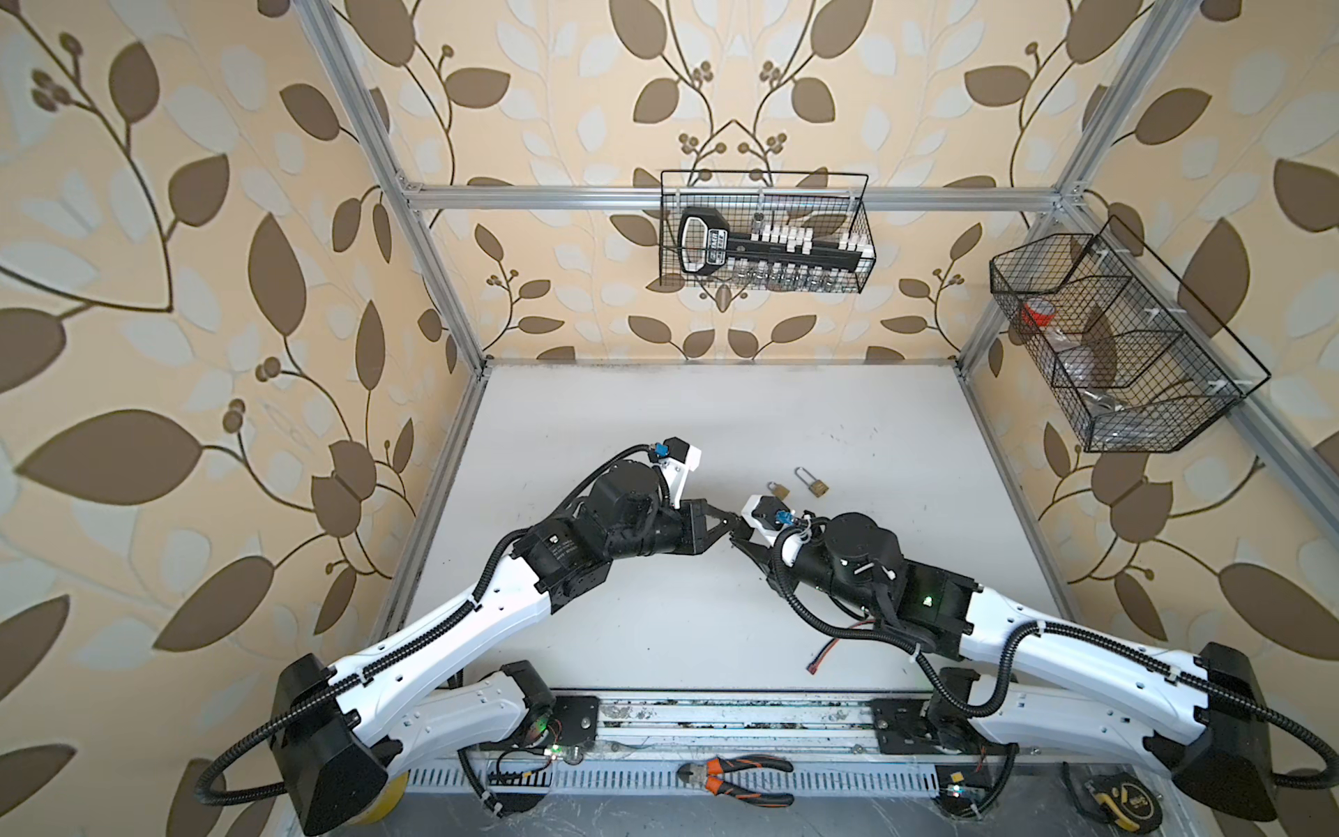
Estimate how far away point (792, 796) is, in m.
0.693
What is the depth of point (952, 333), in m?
1.201
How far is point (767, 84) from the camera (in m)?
0.813
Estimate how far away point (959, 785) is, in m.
0.716
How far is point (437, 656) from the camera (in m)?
0.440
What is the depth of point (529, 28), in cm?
76.1
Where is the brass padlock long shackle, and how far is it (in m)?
(818, 487), 1.006 m
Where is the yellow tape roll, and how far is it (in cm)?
(395, 789), 70.4 cm
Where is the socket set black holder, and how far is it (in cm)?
(783, 250), 83.9 cm
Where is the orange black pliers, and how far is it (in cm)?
(708, 774), 70.7 cm
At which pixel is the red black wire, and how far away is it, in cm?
(811, 669), 80.5 cm
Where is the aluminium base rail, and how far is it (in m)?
(822, 743), 0.739 m
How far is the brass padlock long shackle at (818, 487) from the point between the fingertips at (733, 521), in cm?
35.9
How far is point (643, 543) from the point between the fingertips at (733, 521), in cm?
15.5
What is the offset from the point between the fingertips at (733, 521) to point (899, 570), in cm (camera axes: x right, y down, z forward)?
16.9, 2.3, -14.4
